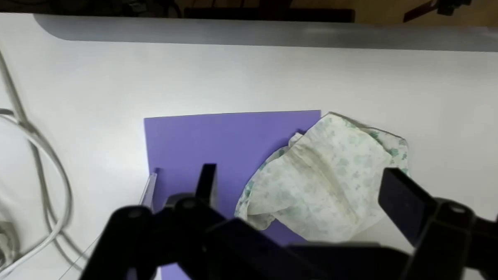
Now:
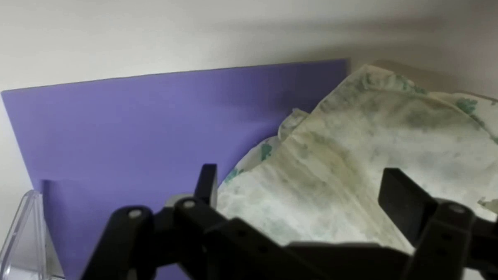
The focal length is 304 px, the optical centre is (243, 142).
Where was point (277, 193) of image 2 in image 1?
[288, 169]
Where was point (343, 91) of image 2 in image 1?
[318, 125]
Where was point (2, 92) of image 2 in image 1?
[144, 118]
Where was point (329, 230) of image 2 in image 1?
[312, 189]
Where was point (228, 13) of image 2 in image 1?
[266, 87]
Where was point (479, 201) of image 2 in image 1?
hidden
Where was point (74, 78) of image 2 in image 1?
[185, 113]
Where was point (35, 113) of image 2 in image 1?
[160, 130]
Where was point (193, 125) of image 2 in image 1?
[244, 139]
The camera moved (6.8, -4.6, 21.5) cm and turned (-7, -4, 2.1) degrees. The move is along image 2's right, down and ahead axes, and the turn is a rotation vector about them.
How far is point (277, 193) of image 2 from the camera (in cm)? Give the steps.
Match in image 1: (288, 169)
Lens distortion: small
Without the rotation = (288, 169) rotated by (7, 4, -2.1) degrees = (310, 130)
Shift in y = 130 - 193 = -63 px
Pixels from centre = 130 - 142 = -12 px
Depth = (focal length · move down - pixels from centre · move ahead) / shift = (304 · (-4.6) - (-12) · 21.5) / (-63) = (-1398.4 - (-258)) / (-63) = -1140.4 / (-63) = 18.1 cm
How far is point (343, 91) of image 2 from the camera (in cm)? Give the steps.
Match in image 1: (318, 125)
Lens distortion: small
Without the rotation = (318, 125) rotated by (7, 4, -2.1) degrees = (341, 83)
Shift in y = 83 - 91 = -8 px, too small to triangulate
Depth by eye ≈ 20.7 cm
